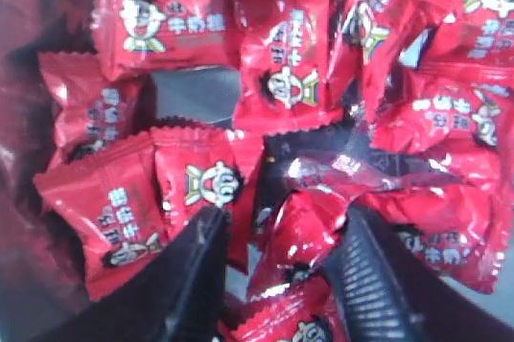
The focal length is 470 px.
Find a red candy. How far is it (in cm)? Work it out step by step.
Pixel: (283, 7)
Edges: (241, 57), (327, 48)
Size in pixels = √((327 - 241)² + (57 - 48)²) = 86 px
Real size ≈ 2.3 cm
Depth = focal length × real size / size in pixels = 470 × 2.3 / 86 = 12.6 cm
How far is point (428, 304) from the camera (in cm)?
7.5
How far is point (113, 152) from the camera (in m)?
0.128
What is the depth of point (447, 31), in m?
0.119
